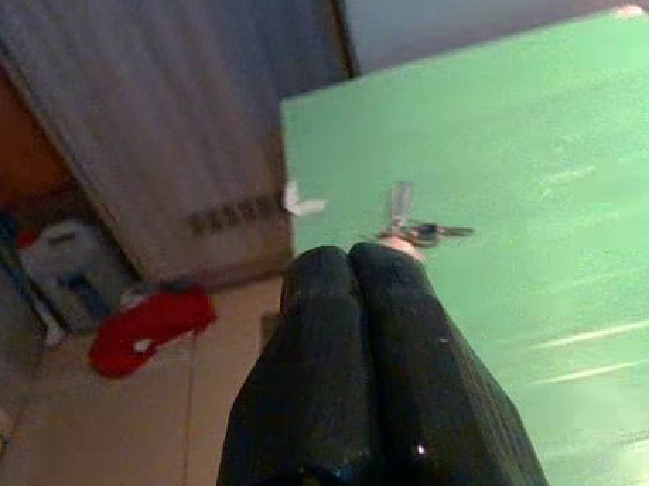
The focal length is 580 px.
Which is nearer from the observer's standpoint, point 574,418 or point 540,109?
point 574,418

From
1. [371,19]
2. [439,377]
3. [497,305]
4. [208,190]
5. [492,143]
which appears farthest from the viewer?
[208,190]

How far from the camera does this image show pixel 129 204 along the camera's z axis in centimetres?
99.7

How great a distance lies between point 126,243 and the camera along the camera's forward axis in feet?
3.448

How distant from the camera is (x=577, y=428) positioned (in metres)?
0.329

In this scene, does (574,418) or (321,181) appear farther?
(321,181)

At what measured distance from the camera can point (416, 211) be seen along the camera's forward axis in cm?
49.7

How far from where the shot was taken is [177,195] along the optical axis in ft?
3.273

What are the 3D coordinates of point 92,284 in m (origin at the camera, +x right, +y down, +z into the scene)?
(-0.441, 0.079, 1.087)

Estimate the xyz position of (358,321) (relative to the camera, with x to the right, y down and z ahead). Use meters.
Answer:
(0.004, 0.010, 0.073)

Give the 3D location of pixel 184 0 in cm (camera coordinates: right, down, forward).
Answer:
(-19.9, -34.4, 80.4)

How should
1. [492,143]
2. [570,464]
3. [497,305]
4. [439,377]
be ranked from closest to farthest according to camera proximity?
[439,377] < [570,464] < [497,305] < [492,143]

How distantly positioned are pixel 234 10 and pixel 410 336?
2.746ft

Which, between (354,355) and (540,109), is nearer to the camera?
(354,355)

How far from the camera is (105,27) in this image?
2.671 feet

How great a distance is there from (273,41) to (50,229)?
55.2 cm

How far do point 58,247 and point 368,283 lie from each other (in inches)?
42.72

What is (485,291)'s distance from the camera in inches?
16.34

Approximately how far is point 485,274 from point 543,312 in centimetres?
5.1

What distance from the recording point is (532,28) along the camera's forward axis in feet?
2.440

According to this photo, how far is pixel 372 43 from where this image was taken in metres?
0.729

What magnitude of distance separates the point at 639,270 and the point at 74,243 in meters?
0.938

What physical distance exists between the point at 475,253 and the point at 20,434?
94.4 cm
